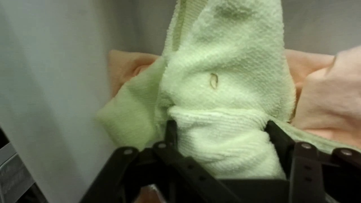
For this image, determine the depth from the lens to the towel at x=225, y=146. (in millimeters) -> The depth is 134 millimeters.
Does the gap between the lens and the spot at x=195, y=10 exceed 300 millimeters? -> No
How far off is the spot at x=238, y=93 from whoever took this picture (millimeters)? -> Close to 140 millimeters.
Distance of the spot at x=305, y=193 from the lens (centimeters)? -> Somewhere near 7.5 centimeters.
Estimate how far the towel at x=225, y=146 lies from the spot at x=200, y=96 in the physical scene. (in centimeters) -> Estimated: 3.7 centimeters.
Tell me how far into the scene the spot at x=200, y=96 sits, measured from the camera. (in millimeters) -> Estimated at 141 millimeters.
